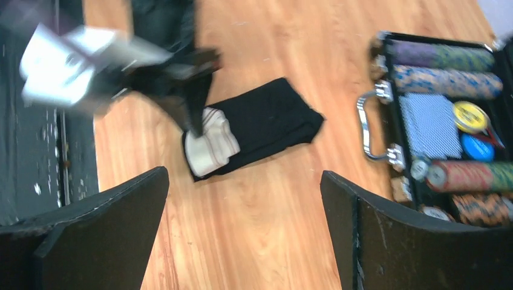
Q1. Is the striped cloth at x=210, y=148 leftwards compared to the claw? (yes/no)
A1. yes

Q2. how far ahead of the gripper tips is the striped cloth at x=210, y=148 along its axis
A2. 100 millimeters

